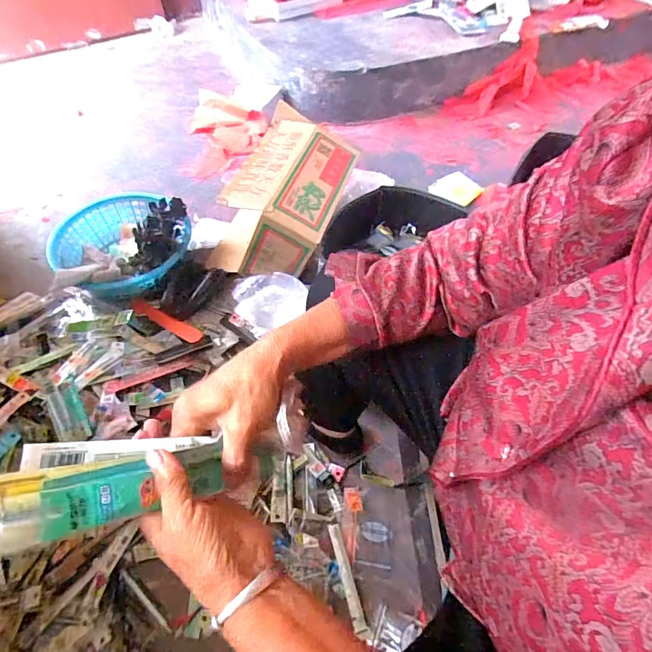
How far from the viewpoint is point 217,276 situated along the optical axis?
2.966 ft

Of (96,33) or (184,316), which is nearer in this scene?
(184,316)

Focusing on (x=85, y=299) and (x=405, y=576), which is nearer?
(x=405, y=576)

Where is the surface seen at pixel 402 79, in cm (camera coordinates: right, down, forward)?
(23.9, -78.1, 131.4)

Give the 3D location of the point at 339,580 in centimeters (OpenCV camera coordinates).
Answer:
(2.0, 40.6, 62.9)

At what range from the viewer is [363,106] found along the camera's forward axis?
141.3cm

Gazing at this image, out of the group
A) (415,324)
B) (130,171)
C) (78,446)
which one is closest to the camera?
(78,446)

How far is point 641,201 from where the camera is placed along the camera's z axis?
0.590 ft

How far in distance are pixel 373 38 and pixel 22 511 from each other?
5.533 ft

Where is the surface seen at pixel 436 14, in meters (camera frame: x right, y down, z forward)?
(0.390, -1.117, 1.495)

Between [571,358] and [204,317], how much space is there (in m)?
0.785

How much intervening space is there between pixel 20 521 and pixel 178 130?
5.089 feet

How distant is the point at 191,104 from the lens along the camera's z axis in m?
1.481

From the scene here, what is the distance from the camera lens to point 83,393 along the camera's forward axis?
74.8cm

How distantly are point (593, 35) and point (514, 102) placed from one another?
18.06 inches

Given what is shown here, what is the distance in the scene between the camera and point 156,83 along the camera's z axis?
1723 millimetres

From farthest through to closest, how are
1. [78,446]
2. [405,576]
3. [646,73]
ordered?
[646,73] → [405,576] → [78,446]

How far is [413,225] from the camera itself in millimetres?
985

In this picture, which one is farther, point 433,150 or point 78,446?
point 433,150

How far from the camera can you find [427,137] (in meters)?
1.334

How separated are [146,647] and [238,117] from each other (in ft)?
4.600

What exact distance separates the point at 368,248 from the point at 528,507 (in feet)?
2.644

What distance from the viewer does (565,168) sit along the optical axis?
0.244m
